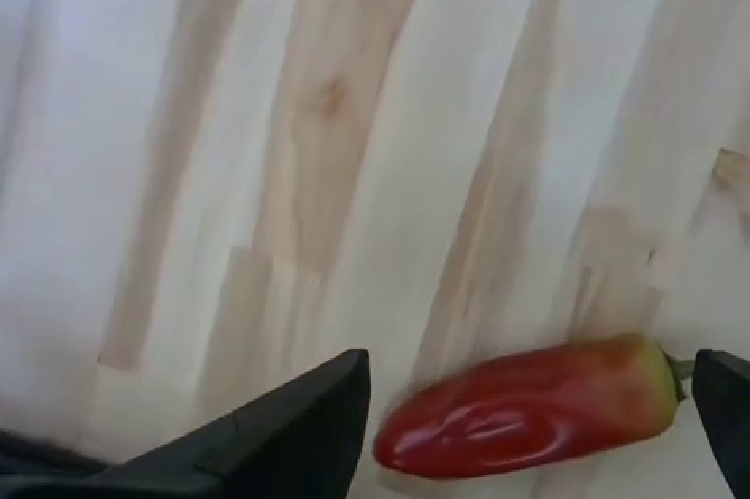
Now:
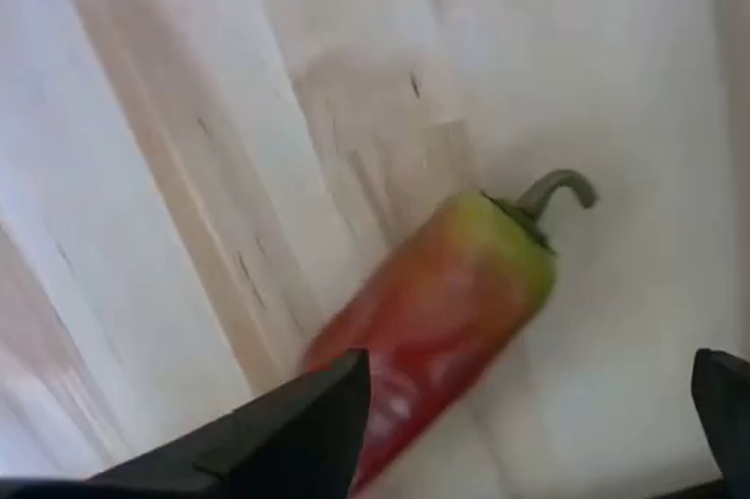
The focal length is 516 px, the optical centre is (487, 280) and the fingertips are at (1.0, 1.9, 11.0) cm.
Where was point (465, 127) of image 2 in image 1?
[664, 296]
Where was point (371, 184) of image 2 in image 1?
[584, 293]
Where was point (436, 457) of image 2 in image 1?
[492, 491]
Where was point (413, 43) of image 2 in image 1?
[666, 229]
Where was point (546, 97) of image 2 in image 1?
[723, 309]
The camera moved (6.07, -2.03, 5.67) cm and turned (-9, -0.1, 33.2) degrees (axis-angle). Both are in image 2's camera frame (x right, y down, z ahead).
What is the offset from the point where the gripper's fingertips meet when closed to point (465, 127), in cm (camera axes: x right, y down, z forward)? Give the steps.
Match in image 1: (664, 296)
Lens distortion: small
With the camera's turn undone = (664, 296) rotated by (9, 0.1, -33.2) degrees = (625, 116)
Shift in x = 625 - 465 = 160 px
Pixels from centre = 625 - 487 = 138 px
Depth = (focal length * move right - pixels from centre * move ahead) / shift = (516 * 6.07 - 138 * 5.67) / 160 = (3132.12 - 782.46) / 160 = 2349.66 / 160 = 14.7 cm
Right of the camera = (x - centre x) * depth / focal length = (465 - 487) * 14.7 / 516 = -0.6 cm
Down from the camera = (y - centre y) * depth / focal length = (127 - 280) * 14.7 / 516 = -4.4 cm
Offset = (right, down, depth) - fingertips = (-0.6, -4.4, 14.7) - (1.0, 1.9, 11.0) = (-1.6, -6.3, 3.7) cm
Between the fingers? no
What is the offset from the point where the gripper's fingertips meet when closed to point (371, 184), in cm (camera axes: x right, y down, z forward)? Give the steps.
Match in image 1: (584, 293)
Lens distortion: small
With the camera's turn undone = (584, 293) rotated by (9, 0.1, -33.2) degrees = (554, 159)
Shift in x = 554 - 371 = 183 px
Pixels from centre = 554 - 487 = 67 px
Depth = (focal length * move right - pixels from centre * move ahead) / shift = (516 * 6.07 - 67 * 5.67) / 183 = (3132.12 - 379.89) / 183 = 2752.23 / 183 = 15.0 cm
Right of the camera = (x - centre x) * depth / focal length = (371 - 487) * 15.0 / 516 = -3.4 cm
Down from the camera = (y - centre y) * depth / focal length = (184 - 280) * 15.0 / 516 = -2.8 cm
Offset = (right, down, depth) - fingertips = (-3.4, -2.8, 15.0) - (1.0, 1.9, 11.0) = (-4.4, -4.7, 4.0) cm
Between the fingers? no
